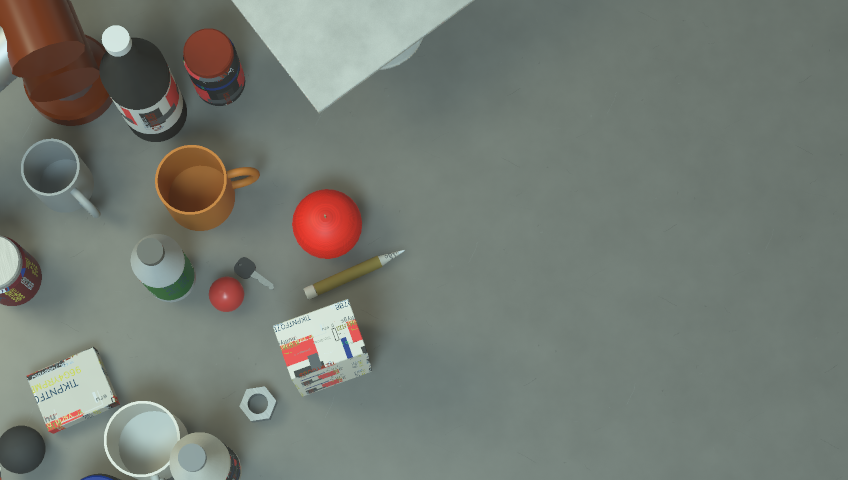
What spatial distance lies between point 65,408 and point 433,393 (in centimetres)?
43.8

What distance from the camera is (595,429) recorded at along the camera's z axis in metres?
2.19

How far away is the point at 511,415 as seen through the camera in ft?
7.19

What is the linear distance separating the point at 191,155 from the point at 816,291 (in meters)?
0.78

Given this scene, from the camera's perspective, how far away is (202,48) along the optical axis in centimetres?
214.7

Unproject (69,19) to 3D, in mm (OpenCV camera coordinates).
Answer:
(-393, -245, 2024)

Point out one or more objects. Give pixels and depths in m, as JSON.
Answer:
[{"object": "bottle", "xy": [141, 86], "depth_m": 2.060}, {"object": "marker", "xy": [349, 274], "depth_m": 2.210}]

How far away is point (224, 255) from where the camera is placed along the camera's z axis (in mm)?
2231

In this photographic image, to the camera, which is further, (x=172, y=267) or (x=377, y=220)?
(x=377, y=220)

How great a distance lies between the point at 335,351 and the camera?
2.03 m

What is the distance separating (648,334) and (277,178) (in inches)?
19.39

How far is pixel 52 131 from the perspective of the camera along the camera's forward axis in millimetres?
2263

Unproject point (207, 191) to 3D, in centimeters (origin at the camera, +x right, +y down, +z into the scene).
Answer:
(-26.6, -6.0, 224.3)

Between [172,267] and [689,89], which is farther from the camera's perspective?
[689,89]

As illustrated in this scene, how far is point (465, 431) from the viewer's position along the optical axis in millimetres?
2188

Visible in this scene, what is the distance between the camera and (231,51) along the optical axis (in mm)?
2146

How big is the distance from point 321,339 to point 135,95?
34.9 centimetres
